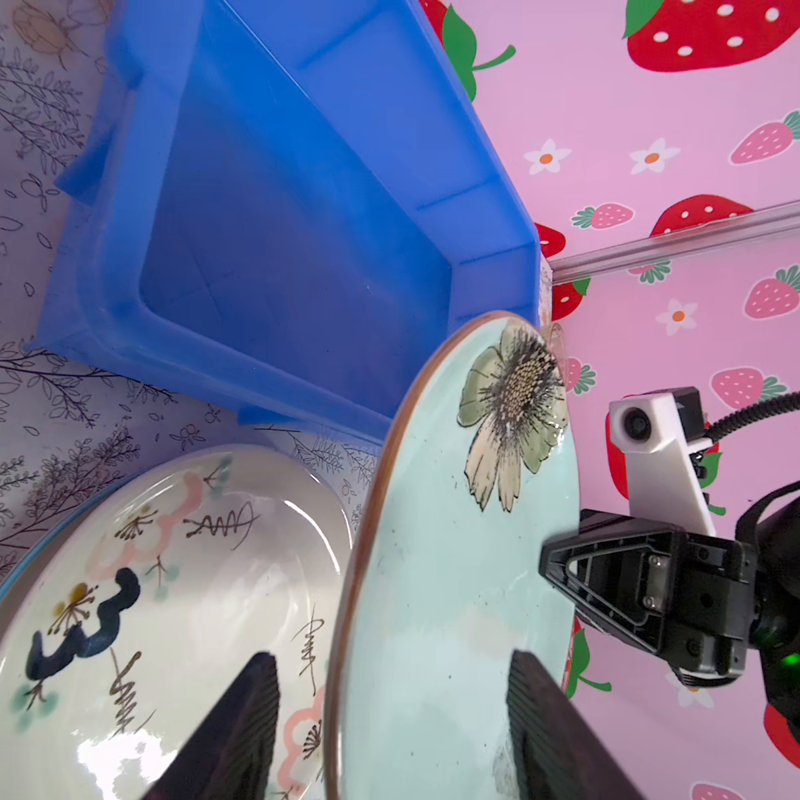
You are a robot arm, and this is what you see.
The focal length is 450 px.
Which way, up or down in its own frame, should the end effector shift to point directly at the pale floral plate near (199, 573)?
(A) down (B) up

(A) down

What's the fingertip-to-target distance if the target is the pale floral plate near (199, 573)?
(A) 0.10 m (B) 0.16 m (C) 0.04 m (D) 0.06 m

(B) 0.16 m

